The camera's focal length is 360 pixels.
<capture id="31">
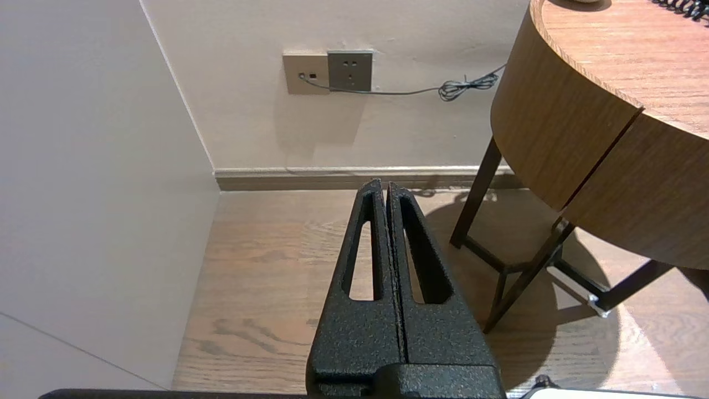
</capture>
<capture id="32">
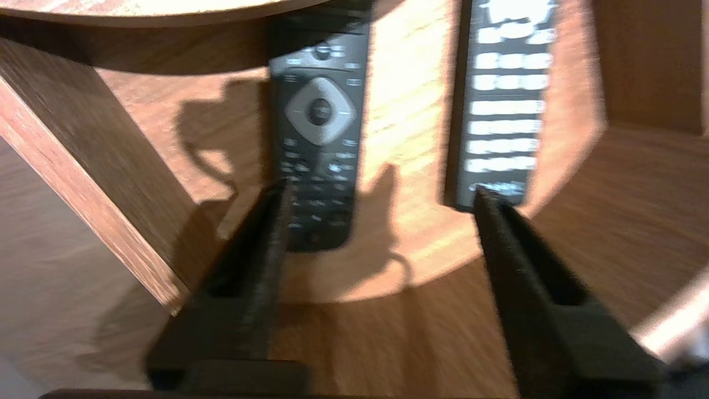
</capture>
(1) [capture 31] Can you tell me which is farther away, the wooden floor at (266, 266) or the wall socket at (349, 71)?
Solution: I'd go with the wooden floor.
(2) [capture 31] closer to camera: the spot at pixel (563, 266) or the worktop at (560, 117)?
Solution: The worktop at (560, 117) sits closer.
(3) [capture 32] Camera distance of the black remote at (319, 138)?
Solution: Its depth is about 18.2cm.
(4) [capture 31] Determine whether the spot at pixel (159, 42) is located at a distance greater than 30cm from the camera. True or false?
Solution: true
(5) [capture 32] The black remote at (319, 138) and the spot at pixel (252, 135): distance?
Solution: Around 4.0cm, point to point.
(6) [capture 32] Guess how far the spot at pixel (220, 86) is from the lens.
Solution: Estimated at 18.4cm.
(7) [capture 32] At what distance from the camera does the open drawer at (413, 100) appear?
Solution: 20.5cm from the camera.
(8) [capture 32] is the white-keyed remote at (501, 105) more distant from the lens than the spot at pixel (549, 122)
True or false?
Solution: false
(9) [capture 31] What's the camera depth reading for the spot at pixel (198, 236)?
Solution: That's 93.3cm.
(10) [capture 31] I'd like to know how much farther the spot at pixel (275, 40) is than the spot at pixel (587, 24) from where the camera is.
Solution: Around 32.8cm, I think.
